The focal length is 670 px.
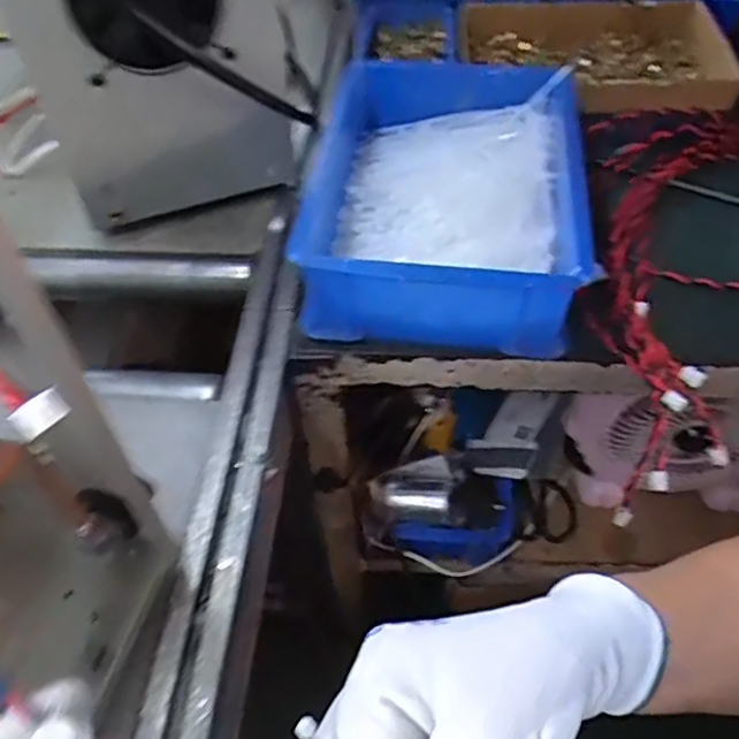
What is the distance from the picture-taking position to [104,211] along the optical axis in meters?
0.60

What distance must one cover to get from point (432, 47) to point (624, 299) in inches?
15.49

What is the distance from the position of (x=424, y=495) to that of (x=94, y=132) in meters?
0.49

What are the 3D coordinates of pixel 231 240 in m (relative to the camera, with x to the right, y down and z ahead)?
(-0.133, -0.126, 0.653)

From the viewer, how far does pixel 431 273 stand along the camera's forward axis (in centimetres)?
45.2

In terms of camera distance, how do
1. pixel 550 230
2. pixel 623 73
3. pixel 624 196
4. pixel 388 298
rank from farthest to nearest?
pixel 623 73
pixel 624 196
pixel 550 230
pixel 388 298

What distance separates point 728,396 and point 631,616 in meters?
0.31

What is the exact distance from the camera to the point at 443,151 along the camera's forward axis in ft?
2.02

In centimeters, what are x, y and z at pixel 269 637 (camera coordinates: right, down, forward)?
(-15.2, 40.9, 103.0)

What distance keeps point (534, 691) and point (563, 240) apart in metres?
0.35

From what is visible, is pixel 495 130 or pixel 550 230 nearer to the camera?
pixel 550 230

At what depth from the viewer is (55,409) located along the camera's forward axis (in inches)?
7.89

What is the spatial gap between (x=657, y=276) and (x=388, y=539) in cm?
39.8

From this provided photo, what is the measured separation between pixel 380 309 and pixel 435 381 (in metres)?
0.08

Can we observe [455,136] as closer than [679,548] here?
Yes

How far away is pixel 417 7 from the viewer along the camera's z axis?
837mm

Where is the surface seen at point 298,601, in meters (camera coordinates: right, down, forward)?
(-0.112, 0.367, 1.064)

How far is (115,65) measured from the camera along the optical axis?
0.52m

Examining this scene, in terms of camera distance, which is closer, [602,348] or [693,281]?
[602,348]

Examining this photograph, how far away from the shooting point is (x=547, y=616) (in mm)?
274

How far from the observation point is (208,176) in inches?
24.63

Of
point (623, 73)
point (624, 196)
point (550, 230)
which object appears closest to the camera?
point (550, 230)

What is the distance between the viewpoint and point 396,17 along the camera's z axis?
84.0 centimetres
